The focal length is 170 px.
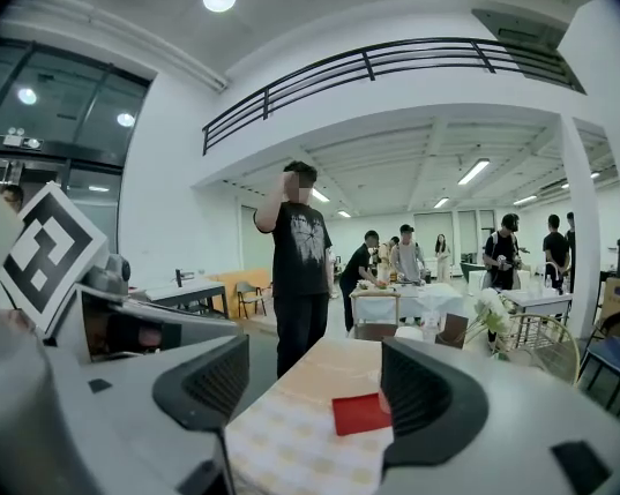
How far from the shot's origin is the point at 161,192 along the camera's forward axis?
7.048 feet

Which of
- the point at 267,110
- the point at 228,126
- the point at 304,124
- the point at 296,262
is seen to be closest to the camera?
the point at 296,262

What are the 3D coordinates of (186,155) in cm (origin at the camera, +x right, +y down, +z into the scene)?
(-212.9, -159.1, 245.4)

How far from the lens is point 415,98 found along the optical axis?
46.84 inches

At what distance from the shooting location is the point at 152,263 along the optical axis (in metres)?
2.053

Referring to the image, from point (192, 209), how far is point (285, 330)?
2790 millimetres

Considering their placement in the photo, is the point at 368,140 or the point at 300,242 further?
the point at 368,140

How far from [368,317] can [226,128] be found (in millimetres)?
3525

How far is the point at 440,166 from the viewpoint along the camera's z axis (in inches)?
105.86

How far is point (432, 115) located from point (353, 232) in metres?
3.825

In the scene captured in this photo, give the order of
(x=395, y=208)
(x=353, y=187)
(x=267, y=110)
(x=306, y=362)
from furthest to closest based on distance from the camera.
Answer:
1. (x=395, y=208)
2. (x=353, y=187)
3. (x=267, y=110)
4. (x=306, y=362)

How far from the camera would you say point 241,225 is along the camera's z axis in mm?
3609

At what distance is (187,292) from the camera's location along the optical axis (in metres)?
1.331

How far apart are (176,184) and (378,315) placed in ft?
11.554

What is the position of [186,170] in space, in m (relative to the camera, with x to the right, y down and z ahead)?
(-2.105, -1.319, 2.490)

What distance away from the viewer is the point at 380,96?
4.333 ft

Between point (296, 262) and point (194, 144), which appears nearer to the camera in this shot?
point (296, 262)

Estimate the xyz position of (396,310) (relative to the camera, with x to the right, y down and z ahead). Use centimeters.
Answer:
(65.3, 48.0, 119.4)

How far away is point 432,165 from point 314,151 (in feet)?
6.699

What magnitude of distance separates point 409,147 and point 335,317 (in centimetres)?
311.7

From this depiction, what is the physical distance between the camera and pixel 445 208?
4.299 meters

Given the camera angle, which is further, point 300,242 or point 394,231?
point 394,231

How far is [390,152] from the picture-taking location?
2.440 metres
